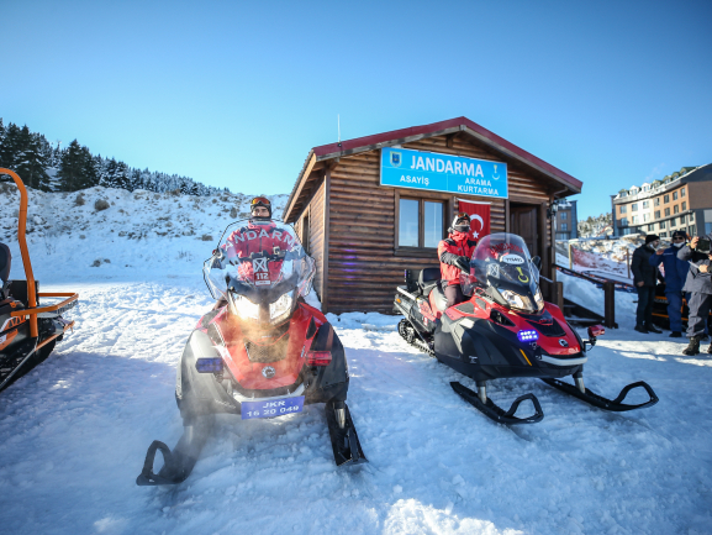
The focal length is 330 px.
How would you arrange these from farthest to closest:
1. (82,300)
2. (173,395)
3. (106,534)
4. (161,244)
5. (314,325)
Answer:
(161,244) → (82,300) → (173,395) → (314,325) → (106,534)

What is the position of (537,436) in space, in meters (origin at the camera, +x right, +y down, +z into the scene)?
(1.29, 1.21, 2.41)

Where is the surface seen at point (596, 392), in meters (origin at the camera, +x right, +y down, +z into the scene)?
(2.29, 1.19, 3.23)

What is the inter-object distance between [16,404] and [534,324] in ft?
13.8

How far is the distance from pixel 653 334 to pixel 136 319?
8.95 m

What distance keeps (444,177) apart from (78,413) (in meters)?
7.23

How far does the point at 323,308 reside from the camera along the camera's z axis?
6.57 meters

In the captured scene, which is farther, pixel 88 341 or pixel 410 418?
pixel 88 341

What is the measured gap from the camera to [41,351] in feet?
10.9

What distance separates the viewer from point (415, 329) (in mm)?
4144

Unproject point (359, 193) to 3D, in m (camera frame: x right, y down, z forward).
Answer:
(0.07, -1.59, 7.08)

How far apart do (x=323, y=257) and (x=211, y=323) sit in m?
4.59

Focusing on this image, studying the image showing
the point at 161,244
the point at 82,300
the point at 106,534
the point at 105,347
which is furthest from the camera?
the point at 161,244

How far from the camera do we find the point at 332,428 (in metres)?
2.19

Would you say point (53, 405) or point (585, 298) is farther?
point (585, 298)

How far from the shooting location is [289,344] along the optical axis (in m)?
2.09

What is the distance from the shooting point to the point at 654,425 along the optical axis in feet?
8.62

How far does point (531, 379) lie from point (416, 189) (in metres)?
4.89

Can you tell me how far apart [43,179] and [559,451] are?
142ft

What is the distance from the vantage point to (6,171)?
2.54 metres

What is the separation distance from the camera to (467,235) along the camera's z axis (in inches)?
166

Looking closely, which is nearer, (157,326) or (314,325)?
(314,325)

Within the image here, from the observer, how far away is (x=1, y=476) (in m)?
1.77
